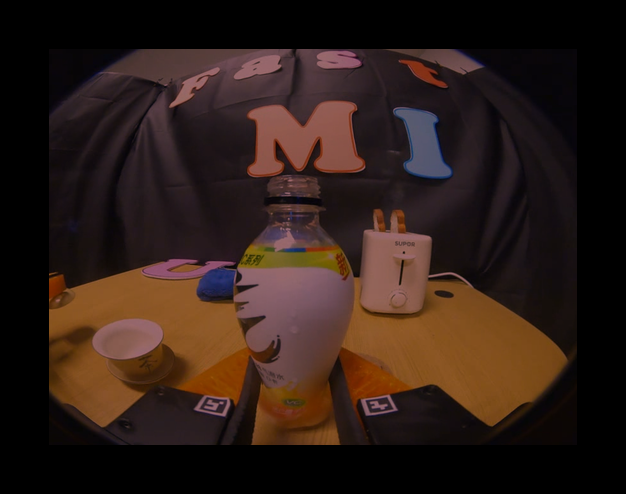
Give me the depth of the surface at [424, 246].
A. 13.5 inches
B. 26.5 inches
A
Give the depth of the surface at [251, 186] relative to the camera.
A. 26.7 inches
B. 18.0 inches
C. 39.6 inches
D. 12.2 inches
A
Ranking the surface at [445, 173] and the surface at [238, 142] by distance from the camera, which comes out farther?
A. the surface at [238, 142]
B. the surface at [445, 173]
A
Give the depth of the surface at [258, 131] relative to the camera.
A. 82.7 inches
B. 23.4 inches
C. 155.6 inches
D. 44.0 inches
B
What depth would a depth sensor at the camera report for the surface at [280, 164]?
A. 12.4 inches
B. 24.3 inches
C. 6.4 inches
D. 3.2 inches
B
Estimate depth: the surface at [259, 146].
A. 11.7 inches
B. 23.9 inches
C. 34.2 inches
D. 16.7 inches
B
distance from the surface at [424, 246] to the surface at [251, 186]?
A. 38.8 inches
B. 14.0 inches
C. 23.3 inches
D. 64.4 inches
C
